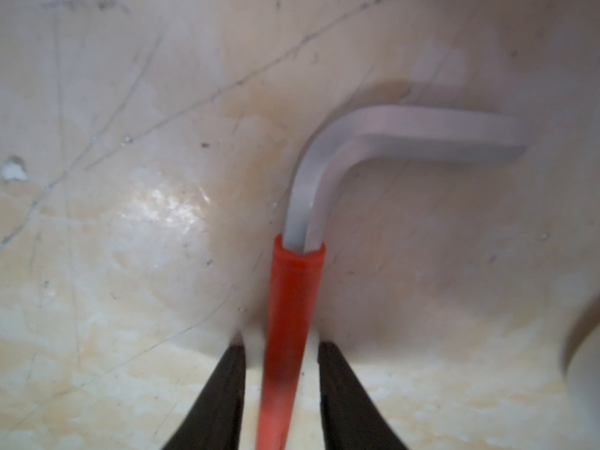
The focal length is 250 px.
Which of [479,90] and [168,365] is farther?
[168,365]

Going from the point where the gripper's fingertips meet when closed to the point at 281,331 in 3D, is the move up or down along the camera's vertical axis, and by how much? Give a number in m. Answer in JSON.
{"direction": "up", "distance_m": 0.020}

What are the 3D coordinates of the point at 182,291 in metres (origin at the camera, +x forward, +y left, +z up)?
(0.082, 0.040, -0.021)

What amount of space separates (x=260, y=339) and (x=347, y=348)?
0.111 feet

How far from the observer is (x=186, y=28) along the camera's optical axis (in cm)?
5.2

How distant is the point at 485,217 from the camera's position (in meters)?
0.080

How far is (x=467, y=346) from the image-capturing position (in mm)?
104

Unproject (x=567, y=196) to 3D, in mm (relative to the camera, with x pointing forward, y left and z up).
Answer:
(79, -75, 8)

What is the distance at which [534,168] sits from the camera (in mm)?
75

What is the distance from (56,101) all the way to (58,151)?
0.012 m

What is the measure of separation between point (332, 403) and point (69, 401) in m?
0.115

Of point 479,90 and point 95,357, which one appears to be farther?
point 95,357

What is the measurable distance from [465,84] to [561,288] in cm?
7.7

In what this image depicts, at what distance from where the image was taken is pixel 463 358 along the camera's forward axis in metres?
0.107

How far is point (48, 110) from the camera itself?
0.182 ft

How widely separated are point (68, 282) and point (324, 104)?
0.095 meters

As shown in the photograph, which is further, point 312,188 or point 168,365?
point 168,365

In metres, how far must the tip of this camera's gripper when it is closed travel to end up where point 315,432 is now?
0.054

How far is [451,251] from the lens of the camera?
0.276ft

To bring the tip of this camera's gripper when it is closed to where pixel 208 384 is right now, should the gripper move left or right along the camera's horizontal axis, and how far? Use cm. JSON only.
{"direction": "left", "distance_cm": 1.9}

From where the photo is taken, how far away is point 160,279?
7.9 cm

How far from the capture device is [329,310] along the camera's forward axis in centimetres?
9.1

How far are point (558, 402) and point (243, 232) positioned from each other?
0.156m

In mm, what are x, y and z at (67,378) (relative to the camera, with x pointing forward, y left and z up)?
(95, 95, -59)

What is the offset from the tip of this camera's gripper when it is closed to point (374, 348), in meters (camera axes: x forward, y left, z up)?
(0.006, -0.037, 0.005)
